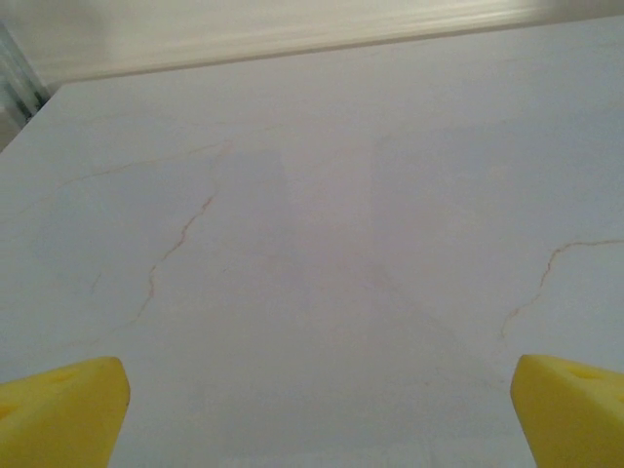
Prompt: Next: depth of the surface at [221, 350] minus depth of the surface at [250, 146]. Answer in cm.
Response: -11.6 cm

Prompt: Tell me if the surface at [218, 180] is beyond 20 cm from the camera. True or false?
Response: true

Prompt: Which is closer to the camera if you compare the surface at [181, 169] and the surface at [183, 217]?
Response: the surface at [183, 217]

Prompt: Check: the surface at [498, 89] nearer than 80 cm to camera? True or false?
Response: true

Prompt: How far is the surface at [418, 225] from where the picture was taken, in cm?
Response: 22.5 cm

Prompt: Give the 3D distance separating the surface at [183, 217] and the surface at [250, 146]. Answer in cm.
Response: 8.3 cm

